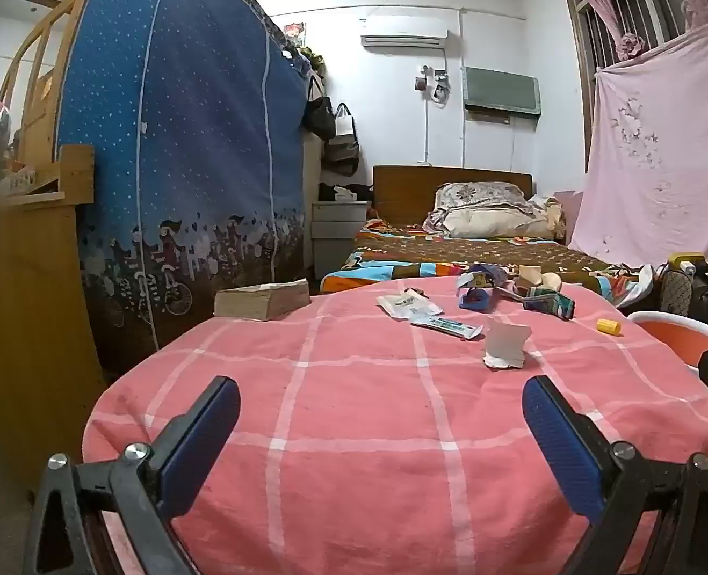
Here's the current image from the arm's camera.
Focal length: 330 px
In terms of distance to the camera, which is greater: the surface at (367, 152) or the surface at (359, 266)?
The surface at (367, 152).
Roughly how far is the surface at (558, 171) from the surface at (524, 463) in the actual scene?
Around 9.0 ft.
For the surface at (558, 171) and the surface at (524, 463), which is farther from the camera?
The surface at (558, 171).
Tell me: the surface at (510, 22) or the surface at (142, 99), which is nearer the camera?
The surface at (142, 99).
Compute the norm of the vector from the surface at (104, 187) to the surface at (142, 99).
Around 0.8 ft.
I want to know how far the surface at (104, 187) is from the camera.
Around 2.1 ft.
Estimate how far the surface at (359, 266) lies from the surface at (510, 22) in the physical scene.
Around 10.3 ft.
